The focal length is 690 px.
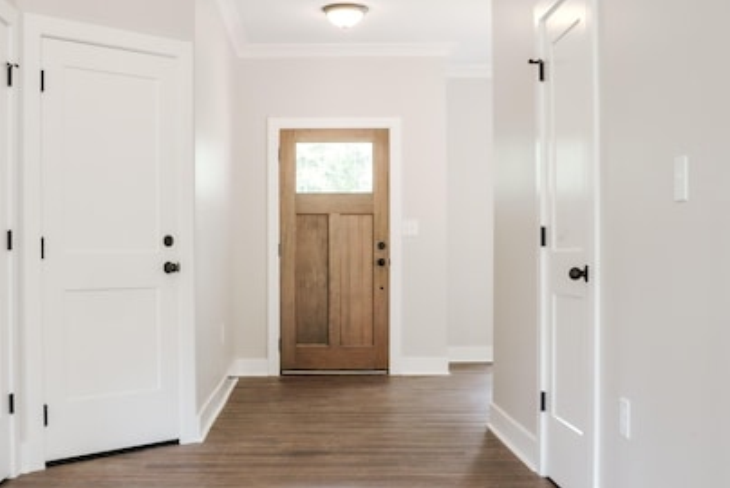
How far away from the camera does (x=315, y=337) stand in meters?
5.87

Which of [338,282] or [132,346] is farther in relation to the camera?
[338,282]

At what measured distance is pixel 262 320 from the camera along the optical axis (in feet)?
18.9

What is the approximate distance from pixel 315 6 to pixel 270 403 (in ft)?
9.03

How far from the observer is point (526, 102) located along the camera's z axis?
3416 millimetres

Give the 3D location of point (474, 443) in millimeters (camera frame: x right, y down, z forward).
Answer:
(570, 1055, 3699)

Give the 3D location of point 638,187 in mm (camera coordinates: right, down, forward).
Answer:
(843, -174, 2257)

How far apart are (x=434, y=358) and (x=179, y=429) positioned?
9.22ft

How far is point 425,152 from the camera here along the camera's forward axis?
5914 mm

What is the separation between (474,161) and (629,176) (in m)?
4.24

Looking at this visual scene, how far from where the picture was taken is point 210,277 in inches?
169

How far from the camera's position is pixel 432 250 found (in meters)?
5.93

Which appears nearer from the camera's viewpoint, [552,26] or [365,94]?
[552,26]

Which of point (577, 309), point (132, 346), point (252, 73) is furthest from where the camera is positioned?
point (252, 73)

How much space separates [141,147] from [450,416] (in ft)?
8.01

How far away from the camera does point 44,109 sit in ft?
10.2

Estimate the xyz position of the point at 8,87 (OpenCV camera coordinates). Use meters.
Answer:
(-1.57, -0.69, 2.95)

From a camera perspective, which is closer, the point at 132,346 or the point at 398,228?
the point at 132,346

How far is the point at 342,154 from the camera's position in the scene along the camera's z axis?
5.90 m

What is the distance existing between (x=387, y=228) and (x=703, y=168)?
4.06 metres

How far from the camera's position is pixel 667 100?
208 centimetres

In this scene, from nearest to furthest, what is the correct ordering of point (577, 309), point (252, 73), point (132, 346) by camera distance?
point (577, 309), point (132, 346), point (252, 73)

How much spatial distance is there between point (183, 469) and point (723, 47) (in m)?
2.63
